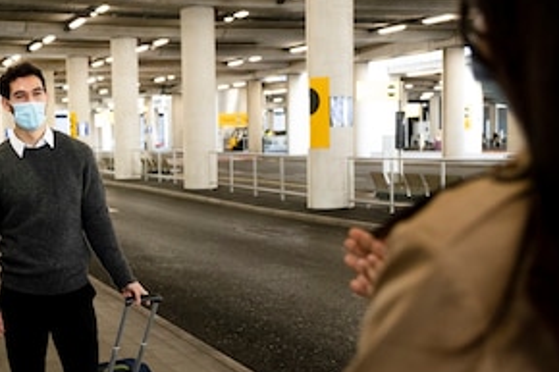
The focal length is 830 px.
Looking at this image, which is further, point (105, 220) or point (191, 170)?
point (191, 170)

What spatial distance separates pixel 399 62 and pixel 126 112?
22680mm

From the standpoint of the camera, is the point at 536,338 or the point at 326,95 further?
the point at 326,95

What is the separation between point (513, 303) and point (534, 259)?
52 mm

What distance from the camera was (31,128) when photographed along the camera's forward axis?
3.85 meters

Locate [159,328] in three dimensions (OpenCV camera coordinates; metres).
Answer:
(-1.14, 1.35, 7.75)

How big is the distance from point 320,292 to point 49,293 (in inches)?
245

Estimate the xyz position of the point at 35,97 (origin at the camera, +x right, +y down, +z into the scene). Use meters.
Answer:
(-1.20, -0.44, 4.00)

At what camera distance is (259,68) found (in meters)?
51.1

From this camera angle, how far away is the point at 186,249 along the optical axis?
13.3 meters

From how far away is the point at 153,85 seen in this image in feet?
210

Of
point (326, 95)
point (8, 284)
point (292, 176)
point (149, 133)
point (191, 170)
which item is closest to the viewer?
point (8, 284)

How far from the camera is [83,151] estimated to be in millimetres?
3991

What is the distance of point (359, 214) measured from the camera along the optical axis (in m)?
17.6

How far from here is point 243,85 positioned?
6654 centimetres

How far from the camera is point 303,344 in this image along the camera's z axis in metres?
7.28

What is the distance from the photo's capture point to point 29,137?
3.88 meters

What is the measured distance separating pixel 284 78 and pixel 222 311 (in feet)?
161

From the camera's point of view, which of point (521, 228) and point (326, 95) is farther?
point (326, 95)

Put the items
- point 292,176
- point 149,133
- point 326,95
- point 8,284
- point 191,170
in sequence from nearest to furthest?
1. point 8,284
2. point 326,95
3. point 191,170
4. point 292,176
5. point 149,133

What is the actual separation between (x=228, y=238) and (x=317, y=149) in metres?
4.45

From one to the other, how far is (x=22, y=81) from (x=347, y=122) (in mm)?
14862

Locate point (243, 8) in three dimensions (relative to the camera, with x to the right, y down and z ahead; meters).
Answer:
(-1.14, -5.54, 26.11)
